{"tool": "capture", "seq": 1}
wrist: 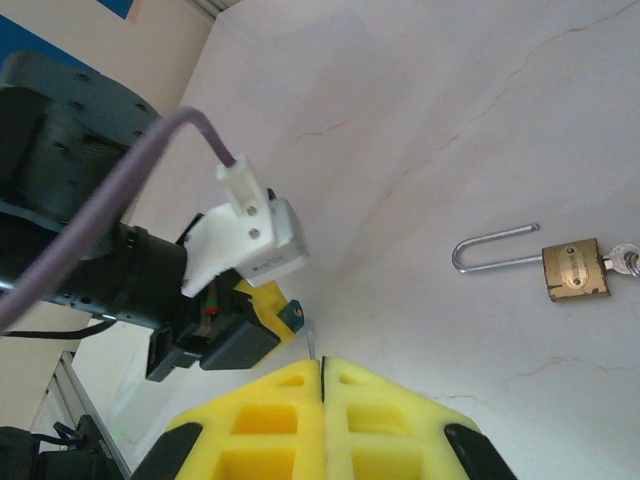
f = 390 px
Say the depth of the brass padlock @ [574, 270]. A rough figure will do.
0.20 m.
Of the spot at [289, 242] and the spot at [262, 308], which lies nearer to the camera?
The spot at [289, 242].
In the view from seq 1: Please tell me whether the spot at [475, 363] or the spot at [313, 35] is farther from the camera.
The spot at [313, 35].
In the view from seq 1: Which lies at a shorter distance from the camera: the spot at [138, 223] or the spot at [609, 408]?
The spot at [609, 408].
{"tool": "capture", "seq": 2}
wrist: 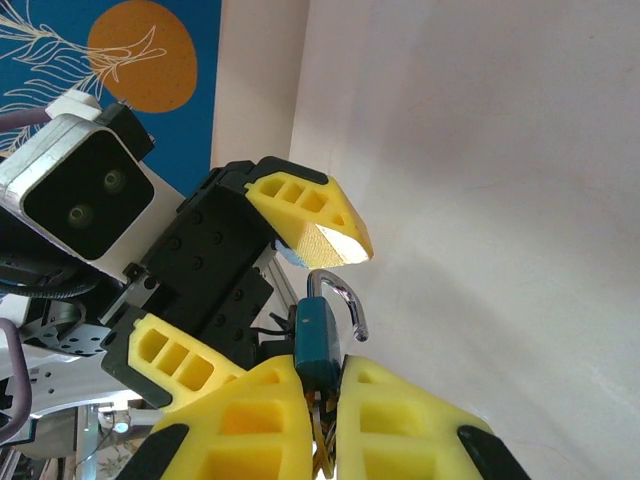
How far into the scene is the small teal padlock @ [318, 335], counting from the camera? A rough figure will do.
0.09 m.
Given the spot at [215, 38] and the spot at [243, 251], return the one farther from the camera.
The spot at [215, 38].
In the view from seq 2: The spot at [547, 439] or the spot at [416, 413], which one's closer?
The spot at [416, 413].
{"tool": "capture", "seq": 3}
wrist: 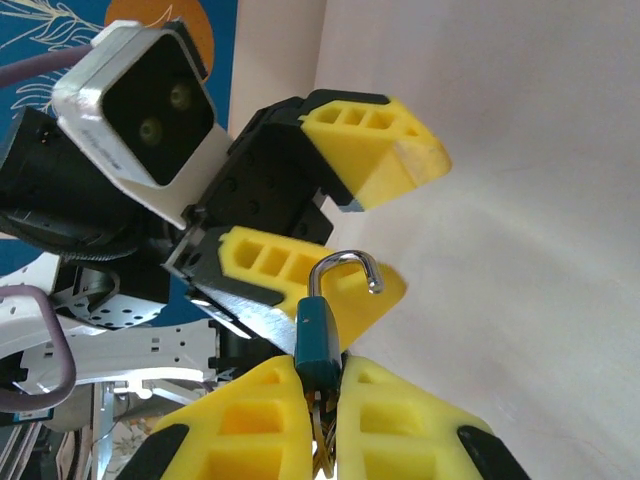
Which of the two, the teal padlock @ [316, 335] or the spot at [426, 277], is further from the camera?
The spot at [426, 277].
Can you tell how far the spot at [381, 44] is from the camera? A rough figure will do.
0.41 m.
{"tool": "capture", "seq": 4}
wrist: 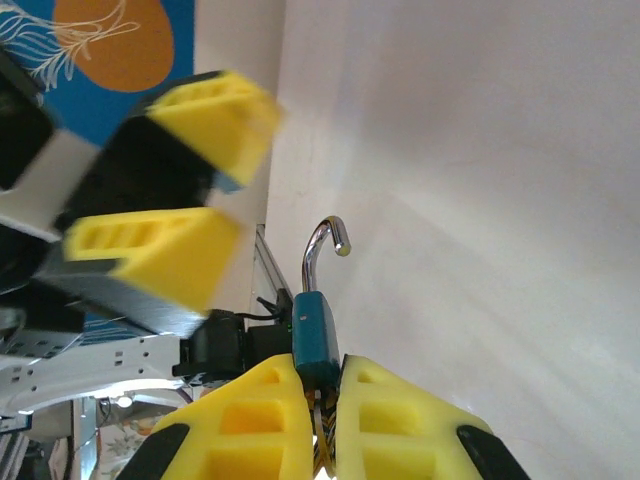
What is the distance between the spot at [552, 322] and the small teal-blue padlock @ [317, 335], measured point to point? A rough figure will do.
0.14 m.
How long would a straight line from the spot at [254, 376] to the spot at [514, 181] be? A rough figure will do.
0.17 m.
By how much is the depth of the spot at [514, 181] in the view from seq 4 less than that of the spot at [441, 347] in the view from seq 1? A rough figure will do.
0.05 m.
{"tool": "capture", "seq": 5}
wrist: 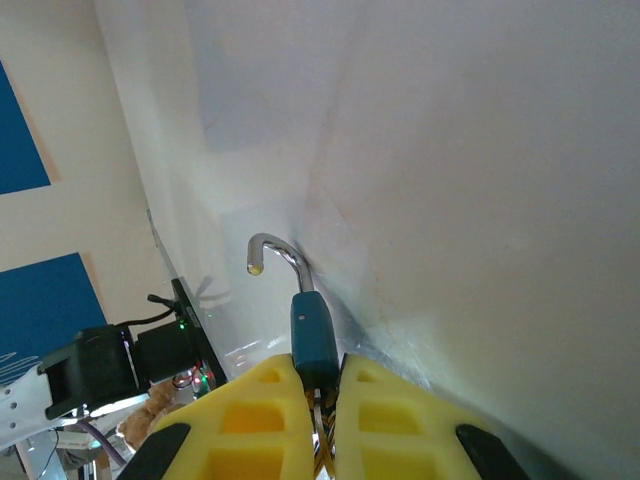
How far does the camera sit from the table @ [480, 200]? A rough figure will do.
0.06 m.
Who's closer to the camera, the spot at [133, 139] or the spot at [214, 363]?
The spot at [214, 363].
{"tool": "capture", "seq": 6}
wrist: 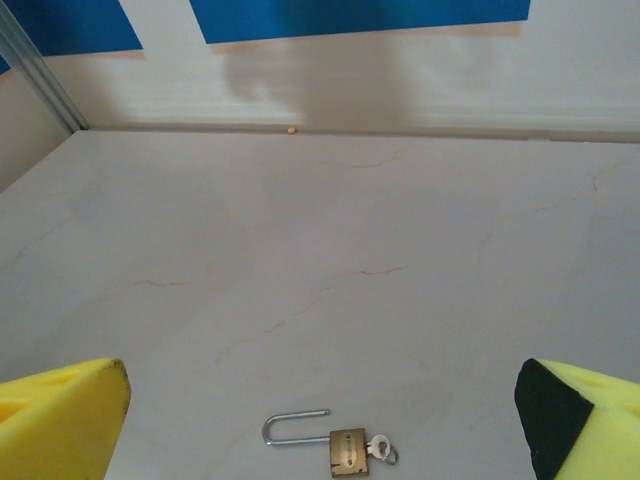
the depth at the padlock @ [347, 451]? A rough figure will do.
0.27 m.
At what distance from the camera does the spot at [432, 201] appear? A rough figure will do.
0.44 m.
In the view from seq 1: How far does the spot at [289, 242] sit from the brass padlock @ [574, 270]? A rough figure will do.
0.15 m.
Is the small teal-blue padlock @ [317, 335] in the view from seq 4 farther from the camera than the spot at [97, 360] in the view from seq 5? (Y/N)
N.
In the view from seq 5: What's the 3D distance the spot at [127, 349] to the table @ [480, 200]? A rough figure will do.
0.45 m.
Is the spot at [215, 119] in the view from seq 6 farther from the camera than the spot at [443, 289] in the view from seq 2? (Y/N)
Y.
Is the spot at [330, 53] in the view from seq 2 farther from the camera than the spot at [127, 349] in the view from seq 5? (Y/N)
Y.
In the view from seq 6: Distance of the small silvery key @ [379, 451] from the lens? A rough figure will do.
0.28 m.
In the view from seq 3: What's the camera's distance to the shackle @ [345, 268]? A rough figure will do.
0.12 m.
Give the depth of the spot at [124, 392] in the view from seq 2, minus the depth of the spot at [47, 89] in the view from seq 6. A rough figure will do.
-0.32 m.
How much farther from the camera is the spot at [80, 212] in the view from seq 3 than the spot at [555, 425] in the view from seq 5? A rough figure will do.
0.14 m.
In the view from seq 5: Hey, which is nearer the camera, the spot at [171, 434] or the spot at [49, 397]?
The spot at [171, 434].
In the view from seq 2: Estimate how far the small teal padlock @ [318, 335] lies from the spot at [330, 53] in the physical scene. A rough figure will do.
0.50 m.
